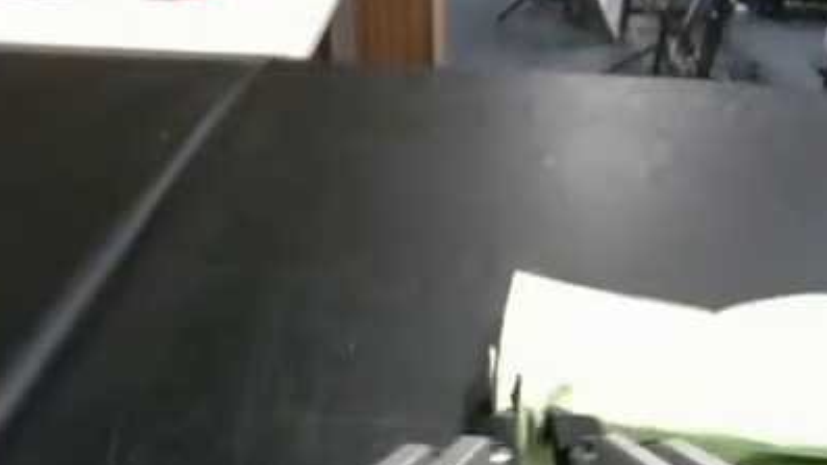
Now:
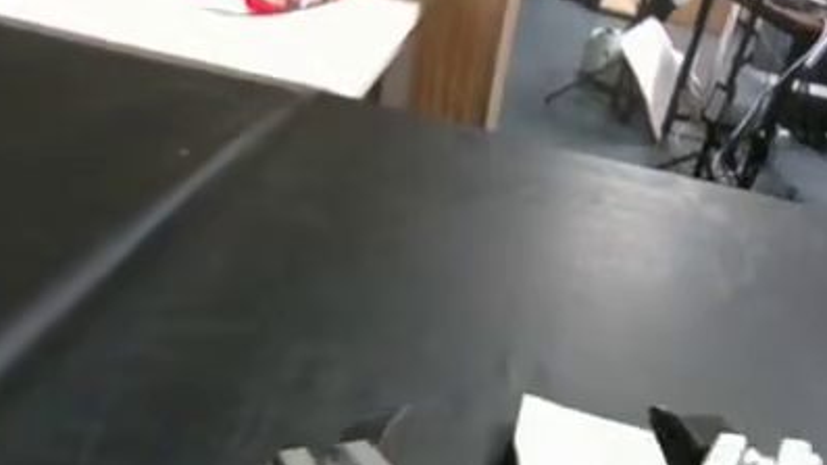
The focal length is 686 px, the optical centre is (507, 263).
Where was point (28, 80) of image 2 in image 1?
[13, 97]
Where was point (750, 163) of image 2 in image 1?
[707, 46]
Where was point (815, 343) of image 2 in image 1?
[720, 199]
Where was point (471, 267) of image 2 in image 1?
[424, 188]
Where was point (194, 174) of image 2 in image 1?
[178, 152]
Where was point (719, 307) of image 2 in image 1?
[637, 184]
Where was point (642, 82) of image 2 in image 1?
out of view
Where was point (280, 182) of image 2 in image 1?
[252, 146]
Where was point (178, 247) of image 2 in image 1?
[180, 213]
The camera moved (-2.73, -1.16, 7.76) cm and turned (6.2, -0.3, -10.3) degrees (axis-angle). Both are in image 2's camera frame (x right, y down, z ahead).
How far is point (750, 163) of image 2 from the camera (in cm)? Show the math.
In image 1: (707, 46)
Lens distortion: small
Corrected for the turn = (707, 46) rotated by (-6.2, 0.3, 10.3) degrees = (734, 163)
Disparity in x = 734 - 750 = -16 px
Pixels from centre = 734 - 507 = 227 px
Depth = (focal length * move right - pixels from centre * move ahead) / disparity = (686 * (-2.73) - 227 * 7.76) / (-16) = (-1872.78 - 1761.52) / (-16) = -3634.3 / (-16) = 227.1 cm
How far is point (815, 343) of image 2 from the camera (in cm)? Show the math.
In image 1: (720, 199)
Lens distortion: small
Corrected for the turn = (720, 199) rotated by (-6.2, 0.3, 10.3) degrees = (725, 312)
Disparity in x = 725 - 815 = -90 px
Pixels from centre = 725 - 507 = 218 px
Depth = (focal length * move right - pixels from centre * move ahead) / disparity = (686 * (-2.73) - 218 * 7.76) / (-90) = (-1872.78 - 1691.68) / (-90) = -3564.46 / (-90) = 39.6 cm
